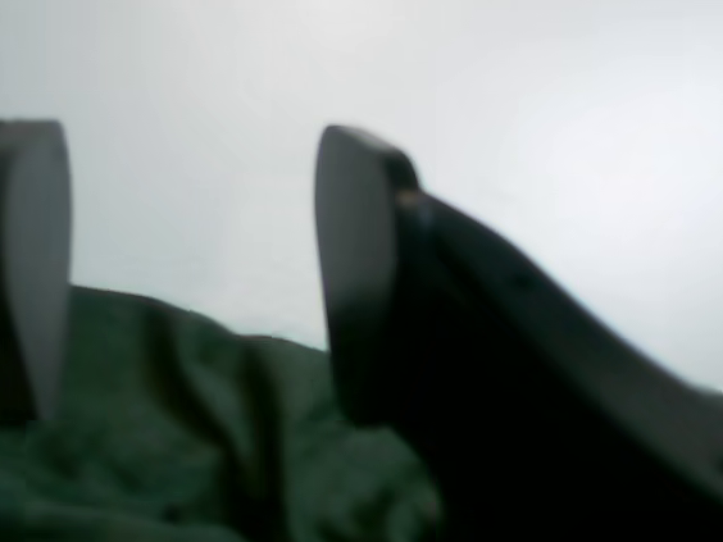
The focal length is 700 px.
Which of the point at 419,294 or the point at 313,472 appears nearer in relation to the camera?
the point at 419,294

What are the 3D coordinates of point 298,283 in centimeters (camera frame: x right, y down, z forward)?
(-2.1, 0.4, 22.3)

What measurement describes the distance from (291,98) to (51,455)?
0.135m

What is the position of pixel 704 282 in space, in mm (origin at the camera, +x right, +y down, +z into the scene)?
(108, 3, 263)

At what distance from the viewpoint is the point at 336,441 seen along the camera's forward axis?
21.7cm

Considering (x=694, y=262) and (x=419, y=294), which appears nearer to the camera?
(x=419, y=294)

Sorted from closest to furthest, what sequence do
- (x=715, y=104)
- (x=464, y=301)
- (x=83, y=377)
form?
1. (x=464, y=301)
2. (x=83, y=377)
3. (x=715, y=104)

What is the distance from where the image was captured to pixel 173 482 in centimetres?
20.0

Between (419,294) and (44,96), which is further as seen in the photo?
(44,96)

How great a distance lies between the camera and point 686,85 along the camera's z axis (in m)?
0.276

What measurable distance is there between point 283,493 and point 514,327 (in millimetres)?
151

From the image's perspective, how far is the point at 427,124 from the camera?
0.245 metres

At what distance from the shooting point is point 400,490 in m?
0.221

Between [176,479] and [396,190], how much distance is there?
143 mm

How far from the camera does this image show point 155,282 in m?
0.209

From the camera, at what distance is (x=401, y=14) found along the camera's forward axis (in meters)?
0.250

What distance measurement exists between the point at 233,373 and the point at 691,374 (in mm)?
146

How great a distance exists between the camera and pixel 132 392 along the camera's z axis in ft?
0.655

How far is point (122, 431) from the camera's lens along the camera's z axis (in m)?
0.196

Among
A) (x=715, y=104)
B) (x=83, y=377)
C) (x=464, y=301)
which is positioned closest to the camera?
(x=464, y=301)

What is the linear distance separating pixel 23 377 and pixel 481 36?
0.214m

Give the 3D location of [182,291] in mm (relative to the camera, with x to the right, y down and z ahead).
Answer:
(-55, 7, 211)

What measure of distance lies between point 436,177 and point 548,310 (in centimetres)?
16.8
